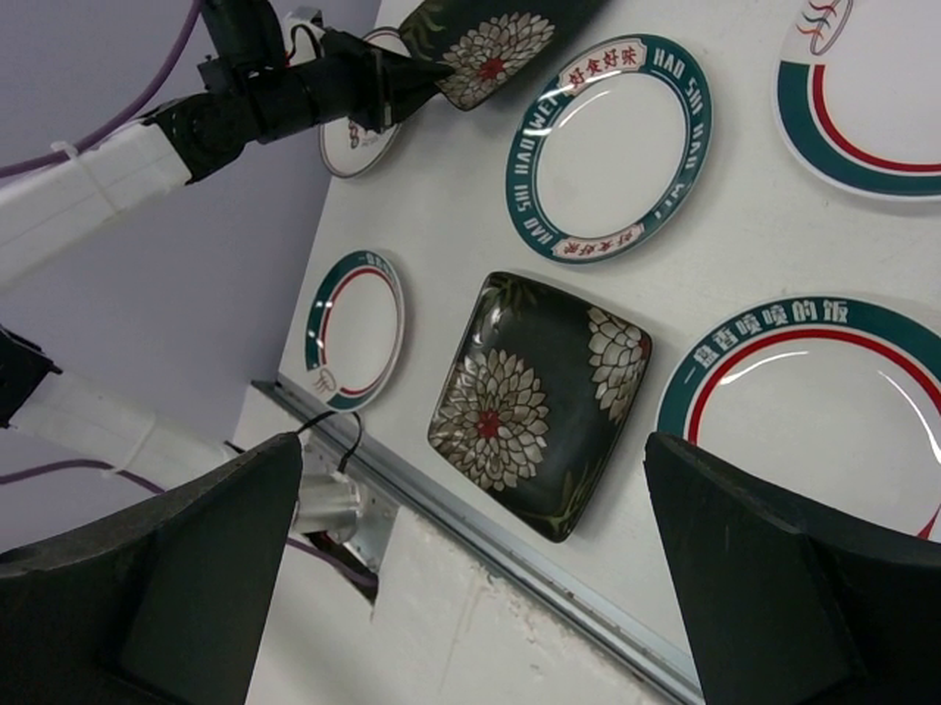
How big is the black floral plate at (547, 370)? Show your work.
Real size: about 19.2 cm
Edges: (490, 494), (579, 299)
Apparent size = sqrt((579 - 490)^2 + (494 - 299)^2) = 214 px
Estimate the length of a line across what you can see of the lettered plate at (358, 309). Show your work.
Real size: about 19.7 cm
Edges: (342, 410), (368, 252)
Apparent size = sqrt((368 - 342)^2 + (410 - 252)^2) = 160 px
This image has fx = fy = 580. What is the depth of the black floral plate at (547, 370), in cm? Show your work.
Depth = focal length * real size / apparent size = 580 * 19.2 / 214 = 52.0 cm
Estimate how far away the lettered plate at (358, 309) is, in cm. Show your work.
Depth = focal length * real size / apparent size = 580 * 19.7 / 160 = 71.4 cm
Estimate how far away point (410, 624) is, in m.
0.595
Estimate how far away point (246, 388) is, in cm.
88.5
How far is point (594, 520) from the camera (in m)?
0.475
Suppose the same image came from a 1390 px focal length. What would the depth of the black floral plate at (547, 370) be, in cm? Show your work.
Depth = focal length * real size / apparent size = 1390 * 19.2 / 214 = 124.7 cm
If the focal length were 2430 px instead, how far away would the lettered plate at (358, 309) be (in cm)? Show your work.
Depth = focal length * real size / apparent size = 2430 * 19.7 / 160 = 299.2 cm
